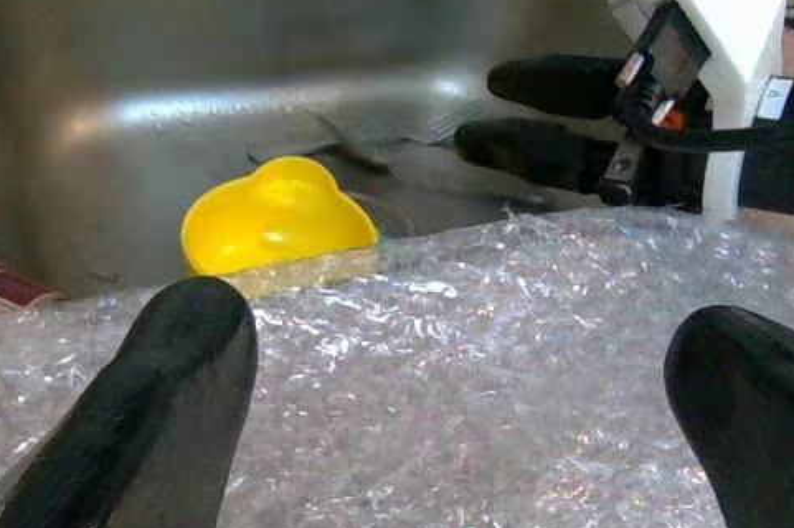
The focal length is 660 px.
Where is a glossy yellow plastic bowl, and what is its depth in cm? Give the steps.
Pixel: (279, 215)
Edge pixels: (182, 229), (348, 197)
Span in the image = √((348 - 182)² + (229 - 197)²) = 169 px
Actual span ≈ 9.7 cm
Distance = focal length × actual span / span in the image = 660 × 9.7 / 169 = 37.9 cm
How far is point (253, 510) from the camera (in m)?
0.138
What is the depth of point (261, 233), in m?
0.398
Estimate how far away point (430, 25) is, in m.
0.521
